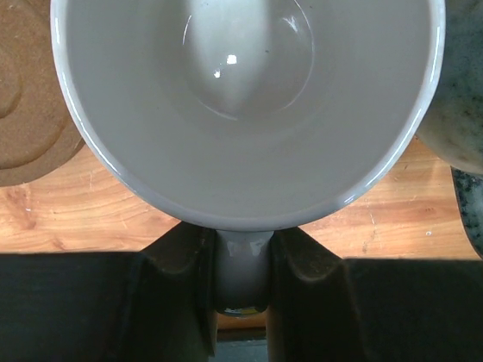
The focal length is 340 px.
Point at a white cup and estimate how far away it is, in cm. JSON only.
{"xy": [248, 78], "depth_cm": 13.3}
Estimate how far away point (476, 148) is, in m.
0.108
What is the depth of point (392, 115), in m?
0.077
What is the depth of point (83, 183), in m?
0.184
